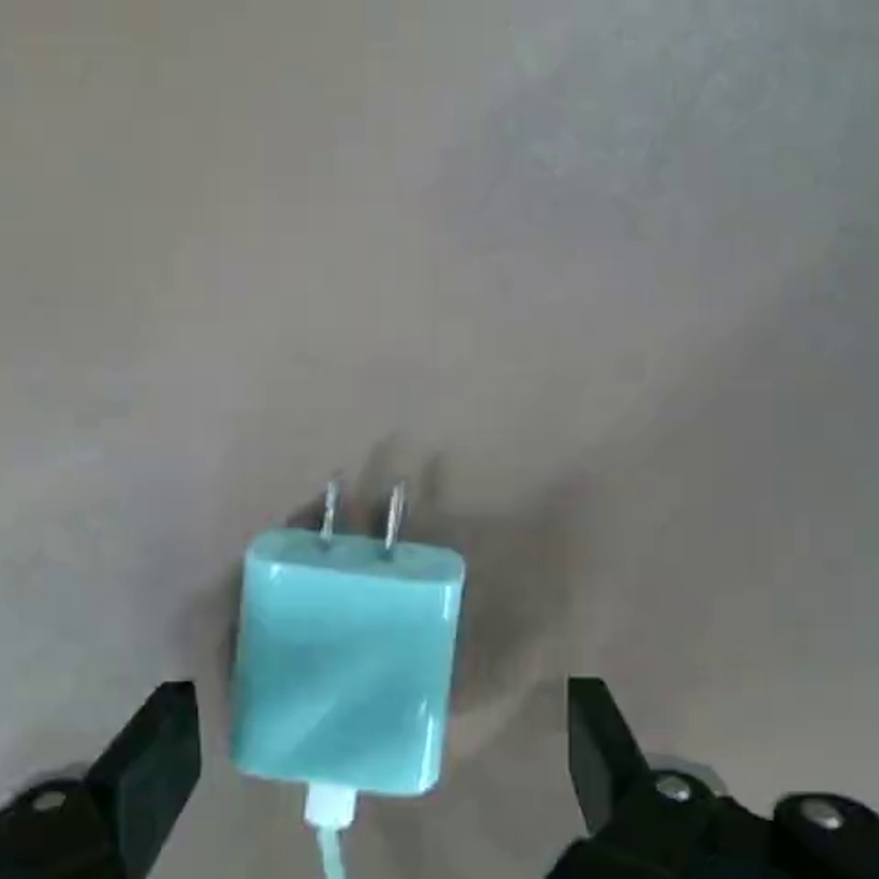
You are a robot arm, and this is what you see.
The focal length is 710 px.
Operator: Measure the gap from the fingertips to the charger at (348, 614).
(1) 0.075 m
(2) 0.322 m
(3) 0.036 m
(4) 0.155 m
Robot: 3
